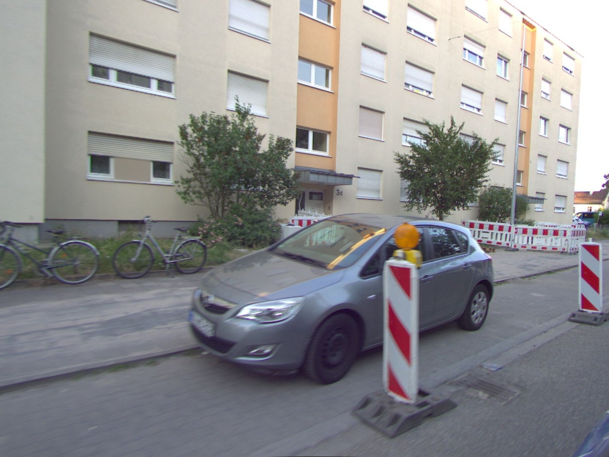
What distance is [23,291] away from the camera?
5879 millimetres

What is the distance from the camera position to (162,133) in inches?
489

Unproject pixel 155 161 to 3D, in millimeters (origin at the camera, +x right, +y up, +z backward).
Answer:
(-5016, 2170, -12902)

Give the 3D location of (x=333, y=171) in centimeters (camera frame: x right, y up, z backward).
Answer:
(131, 244, -1668)

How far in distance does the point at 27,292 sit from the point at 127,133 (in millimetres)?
7130

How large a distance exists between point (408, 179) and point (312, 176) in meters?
5.03

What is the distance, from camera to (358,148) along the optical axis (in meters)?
17.3

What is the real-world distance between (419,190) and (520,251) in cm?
473

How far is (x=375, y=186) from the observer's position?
716 inches

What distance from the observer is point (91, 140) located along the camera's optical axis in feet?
37.4

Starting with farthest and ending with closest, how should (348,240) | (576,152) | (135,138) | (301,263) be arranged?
(576,152) > (135,138) > (348,240) > (301,263)

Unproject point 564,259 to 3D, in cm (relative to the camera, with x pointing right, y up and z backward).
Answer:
(895, -105, -1276)

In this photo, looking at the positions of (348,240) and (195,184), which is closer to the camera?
(348,240)

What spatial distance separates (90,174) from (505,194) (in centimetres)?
2176

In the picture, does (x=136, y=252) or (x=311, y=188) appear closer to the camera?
(x=136, y=252)

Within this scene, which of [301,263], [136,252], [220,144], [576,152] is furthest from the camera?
[576,152]

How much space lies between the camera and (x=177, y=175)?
12.7 meters

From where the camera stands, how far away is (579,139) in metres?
31.6

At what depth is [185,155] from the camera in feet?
42.1

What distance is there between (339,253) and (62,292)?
4.53m

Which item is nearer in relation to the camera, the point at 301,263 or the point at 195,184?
the point at 301,263

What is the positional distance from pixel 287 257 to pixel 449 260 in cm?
203

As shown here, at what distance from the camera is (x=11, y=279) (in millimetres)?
6076
